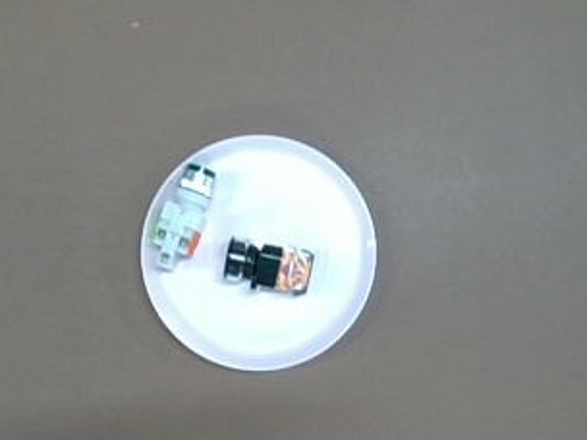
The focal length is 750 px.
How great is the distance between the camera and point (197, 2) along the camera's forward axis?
0.621 m

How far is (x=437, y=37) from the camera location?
0.620 meters

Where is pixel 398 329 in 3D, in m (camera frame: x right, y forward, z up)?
(0.084, 0.598, -0.089)

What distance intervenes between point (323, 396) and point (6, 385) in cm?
25.7

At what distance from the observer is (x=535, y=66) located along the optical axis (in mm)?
618

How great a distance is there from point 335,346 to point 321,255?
0.074 m

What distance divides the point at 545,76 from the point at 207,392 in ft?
1.223

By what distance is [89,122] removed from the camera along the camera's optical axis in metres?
0.612

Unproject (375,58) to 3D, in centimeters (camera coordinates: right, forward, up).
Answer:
(6.6, 61.8, 12.8)

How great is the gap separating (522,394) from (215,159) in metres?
0.310

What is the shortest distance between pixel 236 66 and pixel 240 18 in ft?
0.128

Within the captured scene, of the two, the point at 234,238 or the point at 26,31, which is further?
the point at 26,31

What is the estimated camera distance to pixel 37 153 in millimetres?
609

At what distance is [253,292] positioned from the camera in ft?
1.964

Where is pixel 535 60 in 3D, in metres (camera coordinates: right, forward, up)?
(0.194, 0.619, 0.127)

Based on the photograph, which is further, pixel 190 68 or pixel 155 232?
pixel 190 68

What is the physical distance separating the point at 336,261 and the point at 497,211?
13.5 centimetres

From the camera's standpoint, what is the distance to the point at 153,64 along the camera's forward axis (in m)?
0.616

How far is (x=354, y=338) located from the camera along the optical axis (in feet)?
1.959

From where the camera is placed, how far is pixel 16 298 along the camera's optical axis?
23.54 inches
